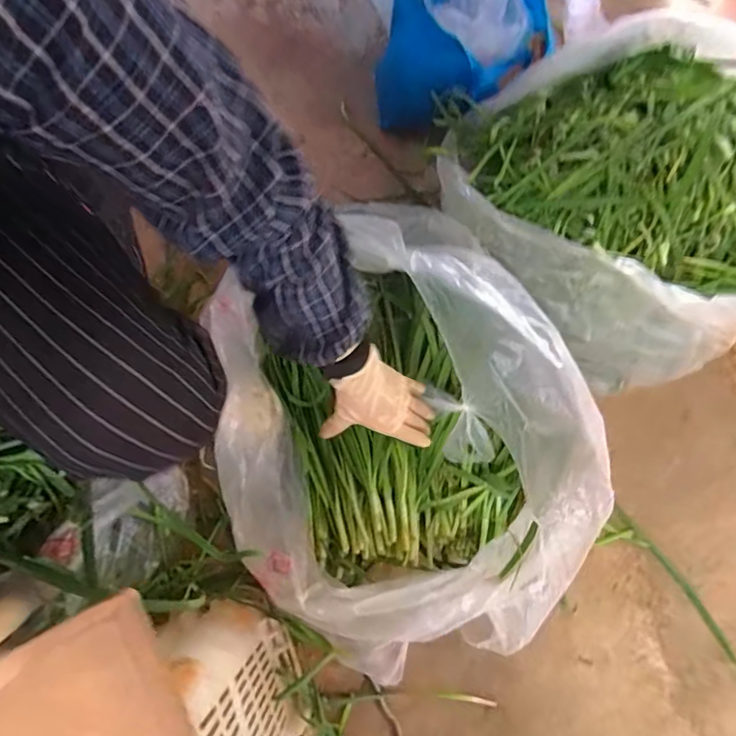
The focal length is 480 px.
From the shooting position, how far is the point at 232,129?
285 mm

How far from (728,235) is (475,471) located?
47.0 cm

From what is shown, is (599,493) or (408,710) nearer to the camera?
(599,493)

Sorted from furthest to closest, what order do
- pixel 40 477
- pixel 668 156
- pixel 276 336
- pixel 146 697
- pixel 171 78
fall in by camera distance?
pixel 668 156 > pixel 40 477 > pixel 276 336 > pixel 146 697 > pixel 171 78

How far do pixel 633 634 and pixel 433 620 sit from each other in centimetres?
34.0

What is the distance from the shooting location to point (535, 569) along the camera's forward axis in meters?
0.513

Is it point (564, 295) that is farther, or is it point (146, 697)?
point (564, 295)

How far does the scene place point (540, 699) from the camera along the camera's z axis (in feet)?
2.139

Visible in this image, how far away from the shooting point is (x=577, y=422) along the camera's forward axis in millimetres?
494

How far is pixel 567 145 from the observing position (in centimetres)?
63.6

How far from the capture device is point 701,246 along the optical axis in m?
0.653

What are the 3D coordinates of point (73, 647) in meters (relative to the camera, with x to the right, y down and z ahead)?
(-0.183, 0.174, 0.299)

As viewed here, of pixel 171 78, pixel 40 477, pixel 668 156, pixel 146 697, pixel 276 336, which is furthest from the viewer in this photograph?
pixel 668 156

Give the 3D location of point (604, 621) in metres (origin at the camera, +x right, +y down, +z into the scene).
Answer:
(0.334, 0.359, 0.679)

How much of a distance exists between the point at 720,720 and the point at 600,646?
17.1cm

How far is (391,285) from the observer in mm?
773

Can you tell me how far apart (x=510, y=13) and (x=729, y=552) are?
850 millimetres

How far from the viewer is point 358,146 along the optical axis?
87.3 centimetres

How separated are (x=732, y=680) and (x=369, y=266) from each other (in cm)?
74.4

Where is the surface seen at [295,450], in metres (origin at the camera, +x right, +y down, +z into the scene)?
(-0.100, 0.114, 0.662)

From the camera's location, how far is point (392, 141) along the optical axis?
0.872 meters

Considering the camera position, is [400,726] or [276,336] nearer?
[276,336]

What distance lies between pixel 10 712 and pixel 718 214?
0.867 metres
